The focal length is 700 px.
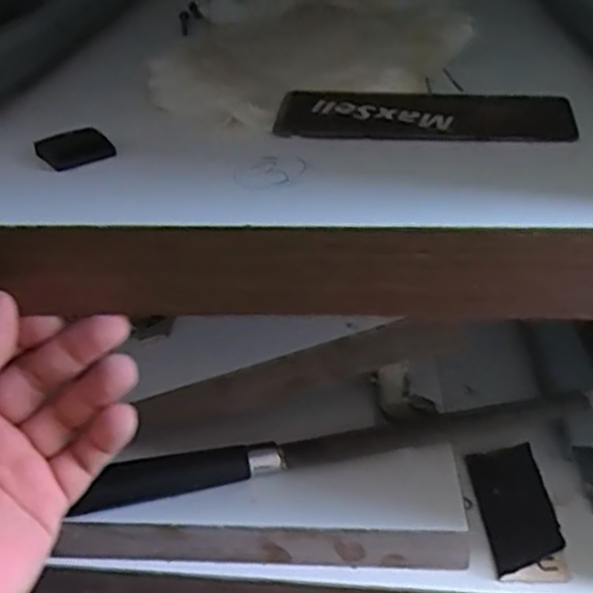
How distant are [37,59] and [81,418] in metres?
0.226

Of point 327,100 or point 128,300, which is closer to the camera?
point 128,300

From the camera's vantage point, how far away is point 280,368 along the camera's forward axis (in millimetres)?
390

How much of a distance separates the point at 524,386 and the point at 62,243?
1.149ft

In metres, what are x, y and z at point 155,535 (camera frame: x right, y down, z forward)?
(-0.078, 0.132, 0.383)

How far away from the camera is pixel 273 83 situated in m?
0.350

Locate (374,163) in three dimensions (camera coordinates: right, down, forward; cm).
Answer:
(3.2, -5.6, 29.7)

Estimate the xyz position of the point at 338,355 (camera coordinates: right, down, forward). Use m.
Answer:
(0.022, 0.032, 0.374)

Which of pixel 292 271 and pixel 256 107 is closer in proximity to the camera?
pixel 292 271

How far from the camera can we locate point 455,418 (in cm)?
43.7

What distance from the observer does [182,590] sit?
0.386 m

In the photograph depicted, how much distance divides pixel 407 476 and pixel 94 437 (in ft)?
0.635

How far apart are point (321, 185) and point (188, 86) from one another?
0.115m

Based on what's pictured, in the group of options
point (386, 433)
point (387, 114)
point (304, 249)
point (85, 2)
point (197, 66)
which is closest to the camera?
point (304, 249)

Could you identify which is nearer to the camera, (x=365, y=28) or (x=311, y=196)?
(x=311, y=196)

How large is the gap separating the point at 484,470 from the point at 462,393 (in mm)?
83

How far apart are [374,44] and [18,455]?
26.8 cm

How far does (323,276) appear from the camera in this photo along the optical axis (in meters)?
0.259

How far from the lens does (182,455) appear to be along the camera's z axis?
1.306 feet

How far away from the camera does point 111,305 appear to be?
28.0 centimetres

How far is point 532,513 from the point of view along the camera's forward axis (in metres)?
0.390

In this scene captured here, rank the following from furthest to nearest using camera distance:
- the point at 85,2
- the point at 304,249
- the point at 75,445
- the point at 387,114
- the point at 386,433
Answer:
the point at 85,2
the point at 386,433
the point at 387,114
the point at 75,445
the point at 304,249

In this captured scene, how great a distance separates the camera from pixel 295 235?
9.91 inches
